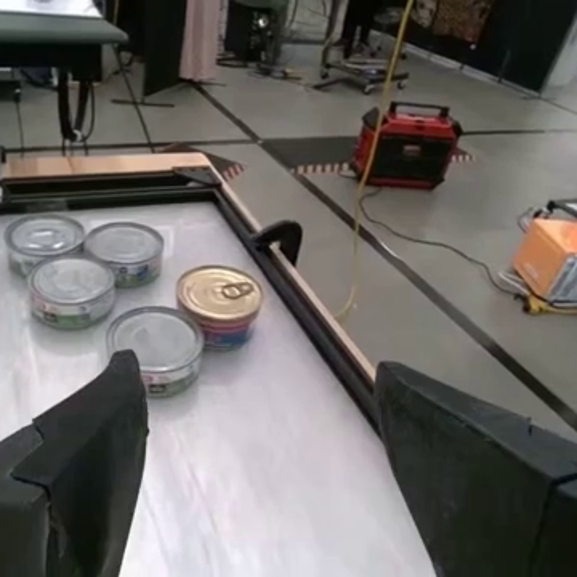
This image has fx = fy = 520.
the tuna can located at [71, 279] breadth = 8.1 centimeters.
